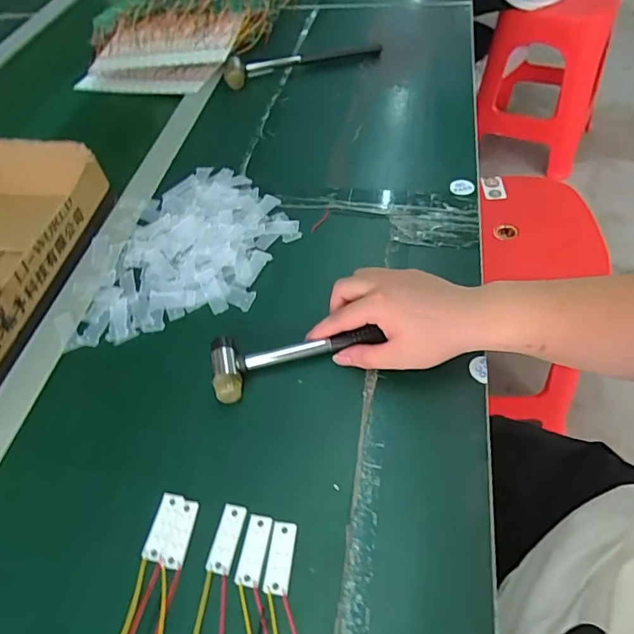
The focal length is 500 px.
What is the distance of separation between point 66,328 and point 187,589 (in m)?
0.281

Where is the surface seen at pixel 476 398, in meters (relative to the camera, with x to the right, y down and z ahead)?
(0.136, 0.070, 0.424)

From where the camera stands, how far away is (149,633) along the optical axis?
0.335 metres

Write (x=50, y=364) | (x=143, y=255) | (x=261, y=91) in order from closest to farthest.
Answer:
(x=50, y=364) → (x=143, y=255) → (x=261, y=91)

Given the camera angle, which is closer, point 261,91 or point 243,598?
point 243,598

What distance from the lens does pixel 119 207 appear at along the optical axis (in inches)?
23.94

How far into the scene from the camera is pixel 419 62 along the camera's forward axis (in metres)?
0.927

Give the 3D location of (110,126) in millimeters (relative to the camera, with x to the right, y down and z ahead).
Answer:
(-349, -322, 841)

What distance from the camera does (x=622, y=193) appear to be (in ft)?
5.372

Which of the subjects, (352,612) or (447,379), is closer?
(352,612)

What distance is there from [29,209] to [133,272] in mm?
218

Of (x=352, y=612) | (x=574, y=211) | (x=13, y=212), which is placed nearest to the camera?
(x=352, y=612)

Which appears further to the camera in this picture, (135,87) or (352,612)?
(135,87)

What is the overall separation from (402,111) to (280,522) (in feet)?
1.922

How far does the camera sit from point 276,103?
73.1cm

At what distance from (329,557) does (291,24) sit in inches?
37.75

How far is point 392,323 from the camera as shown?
0.405 meters

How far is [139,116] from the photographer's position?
0.816 m

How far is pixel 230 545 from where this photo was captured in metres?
0.362

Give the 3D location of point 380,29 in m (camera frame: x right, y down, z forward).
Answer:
(0.122, -0.553, 0.958)

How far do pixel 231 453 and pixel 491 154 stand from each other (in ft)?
5.690

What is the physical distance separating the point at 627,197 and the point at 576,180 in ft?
0.581

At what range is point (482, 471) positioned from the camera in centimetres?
38.3
